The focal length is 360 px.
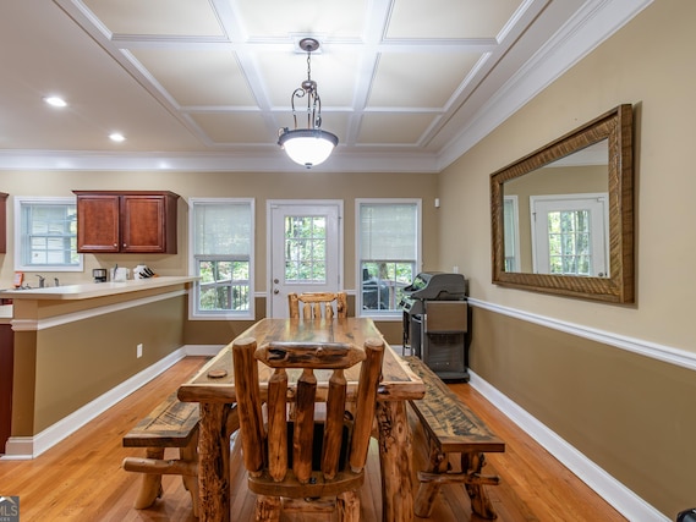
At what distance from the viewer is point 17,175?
444cm

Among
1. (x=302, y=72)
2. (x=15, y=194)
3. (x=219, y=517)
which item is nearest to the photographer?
(x=219, y=517)

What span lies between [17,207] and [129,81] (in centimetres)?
313

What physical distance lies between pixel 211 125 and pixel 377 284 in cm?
280

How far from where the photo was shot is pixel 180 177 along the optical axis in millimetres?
4647

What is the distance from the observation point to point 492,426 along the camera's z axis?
2.81m

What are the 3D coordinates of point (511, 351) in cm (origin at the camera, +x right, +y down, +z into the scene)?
(134, 74, 298)

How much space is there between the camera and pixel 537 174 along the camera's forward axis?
260 centimetres

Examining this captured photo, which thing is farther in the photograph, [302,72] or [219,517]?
[302,72]

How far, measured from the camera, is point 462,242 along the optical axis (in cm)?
403

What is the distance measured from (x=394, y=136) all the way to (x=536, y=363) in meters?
2.75

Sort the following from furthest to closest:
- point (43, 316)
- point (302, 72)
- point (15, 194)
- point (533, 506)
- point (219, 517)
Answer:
point (15, 194)
point (302, 72)
point (43, 316)
point (533, 506)
point (219, 517)

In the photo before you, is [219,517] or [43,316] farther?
[43,316]

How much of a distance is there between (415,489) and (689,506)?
3.87 feet

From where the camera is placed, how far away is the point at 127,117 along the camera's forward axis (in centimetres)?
345

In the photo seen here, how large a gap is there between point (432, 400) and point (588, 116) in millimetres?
1864

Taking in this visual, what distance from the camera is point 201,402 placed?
4.65 ft

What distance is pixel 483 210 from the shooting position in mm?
3507

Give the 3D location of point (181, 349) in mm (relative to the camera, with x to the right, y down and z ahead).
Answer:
(-2181, 1151, 4576)

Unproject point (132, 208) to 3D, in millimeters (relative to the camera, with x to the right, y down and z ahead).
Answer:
(-2686, -656, 4330)

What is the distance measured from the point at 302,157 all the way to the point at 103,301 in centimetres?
208

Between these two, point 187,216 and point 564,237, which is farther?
point 187,216

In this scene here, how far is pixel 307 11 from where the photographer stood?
205 centimetres
